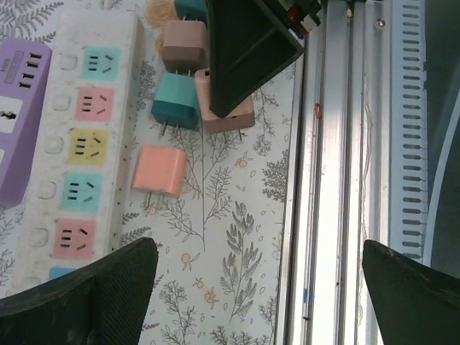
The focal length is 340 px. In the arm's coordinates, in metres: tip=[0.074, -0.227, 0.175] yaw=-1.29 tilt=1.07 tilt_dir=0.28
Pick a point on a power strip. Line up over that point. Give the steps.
Power strip: at (72, 222)
Where the gripper would land: (258, 259)
Gap right in the picture ≈ -0.162 m
Gap up in the picture ≈ 0.029 m
Picture right, in the arm's axes = (cos(yaw), sin(yaw)) = (cos(-1.29), sin(-1.29)) = (0.277, -0.961)
Picture up, in the arm's axes = (-sin(yaw), cos(yaw)) = (0.961, 0.277)
Move = gap right × picture right + gap up × picture up = -0.162 × (0.277, -0.961) + 0.029 × (0.961, 0.277) = (-0.017, 0.164) m
Target = tip + move = (0.074, -0.227) + (-0.017, 0.164) = (0.057, -0.063) m
Length of the move = √((-0.017)² + 0.164²) = 0.165 m
Lined up to begin with (within 0.02 m)? 0.165 ≥ 0.02, so no
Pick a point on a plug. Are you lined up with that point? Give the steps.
Plug: at (160, 168)
Where the gripper would land: (258, 259)
Gap right in the picture ≈ -0.089 m
Gap up in the picture ≈ 0.079 m
Picture right, in the arm's axes = (cos(yaw), sin(yaw)) = (cos(-1.29), sin(-1.29)) = (0.277, -0.961)
Picture up, in the arm's axes = (-sin(yaw), cos(yaw)) = (0.961, 0.277)
Move = gap right × picture right + gap up × picture up = -0.089 × (0.277, -0.961) + 0.079 × (0.961, 0.277) = (0.051, 0.107) m
Target = tip + move = (0.074, -0.227) + (0.051, 0.107) = (0.125, -0.120) m
Length of the move = √(0.051² + 0.107²) = 0.119 m
Lined up (within 0.02 m)? 0.119 ≥ 0.02, so no
